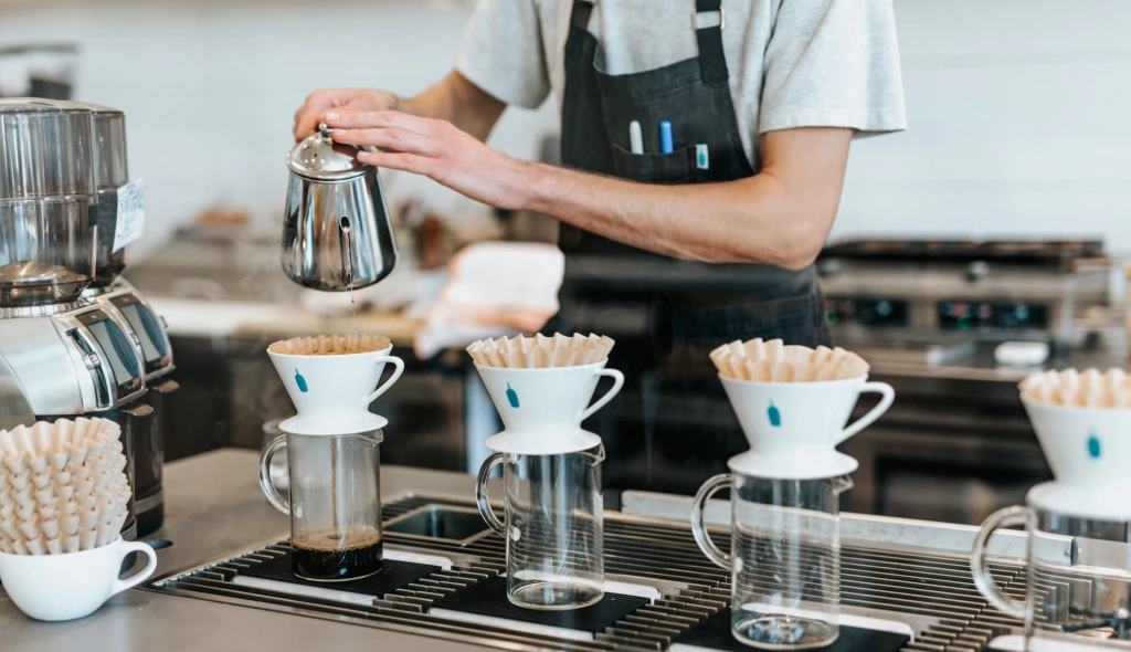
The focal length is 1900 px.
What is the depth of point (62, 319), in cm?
169.9
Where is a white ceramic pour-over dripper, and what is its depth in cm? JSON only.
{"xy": [799, 423], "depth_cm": 137.5}
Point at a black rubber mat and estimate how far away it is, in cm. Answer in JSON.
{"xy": [509, 611], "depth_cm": 150.5}
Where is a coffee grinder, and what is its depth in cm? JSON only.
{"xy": [129, 314], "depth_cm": 181.4}
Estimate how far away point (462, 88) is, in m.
2.364
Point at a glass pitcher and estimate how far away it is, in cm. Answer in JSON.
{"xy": [550, 526], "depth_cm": 151.4}
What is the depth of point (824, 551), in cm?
141.3
